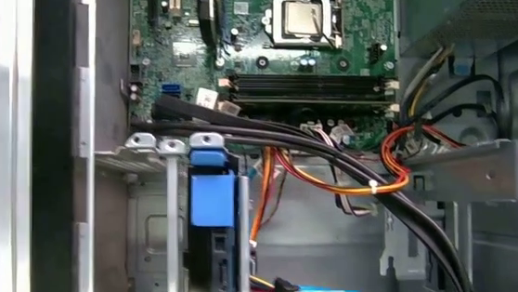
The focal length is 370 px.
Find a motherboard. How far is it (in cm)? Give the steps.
Position in the image: (291, 42)
Edge pixels: (131, 43), (395, 43)
Size in pixels = 395 − 131 = 264 px
Actual size ≈ 24.4 cm
Depth = focal length × actual size ÷ size in pixels = 370 × 24.4 ÷ 264 = 34.2 cm
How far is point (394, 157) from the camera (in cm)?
32.3
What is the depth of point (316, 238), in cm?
34.9
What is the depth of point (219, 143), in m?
0.19
